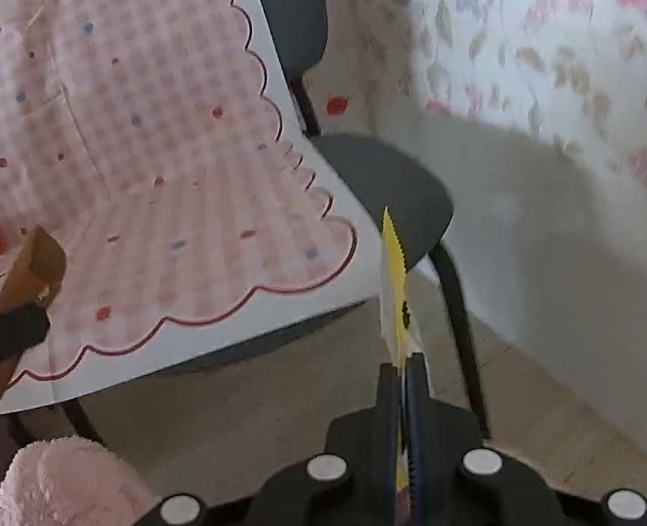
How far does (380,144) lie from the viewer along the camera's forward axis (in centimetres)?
52.2

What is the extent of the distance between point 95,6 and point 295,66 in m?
0.314

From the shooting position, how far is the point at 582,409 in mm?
670

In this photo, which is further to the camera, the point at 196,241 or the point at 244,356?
the point at 196,241

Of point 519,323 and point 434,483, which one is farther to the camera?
point 519,323

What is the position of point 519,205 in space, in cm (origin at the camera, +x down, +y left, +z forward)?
(-8.9, -29.4, 65.2)

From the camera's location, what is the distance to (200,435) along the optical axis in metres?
0.813

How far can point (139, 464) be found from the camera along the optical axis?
2.557ft

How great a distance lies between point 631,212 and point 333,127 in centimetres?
65.2

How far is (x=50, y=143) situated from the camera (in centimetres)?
56.5

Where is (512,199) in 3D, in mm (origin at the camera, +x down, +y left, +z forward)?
(-99, -287, 661)

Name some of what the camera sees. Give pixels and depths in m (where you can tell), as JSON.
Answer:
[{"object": "fluffy pink rug", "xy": [43, 516], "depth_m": 0.220}, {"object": "yellow snack wrapper", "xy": [396, 284]}]

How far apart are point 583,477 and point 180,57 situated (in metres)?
0.852

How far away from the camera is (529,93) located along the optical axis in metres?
0.535

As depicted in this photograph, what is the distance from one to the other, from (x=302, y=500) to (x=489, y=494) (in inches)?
1.28

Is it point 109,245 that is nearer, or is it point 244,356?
point 244,356

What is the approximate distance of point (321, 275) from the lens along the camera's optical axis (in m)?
0.347

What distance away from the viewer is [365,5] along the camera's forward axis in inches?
31.72
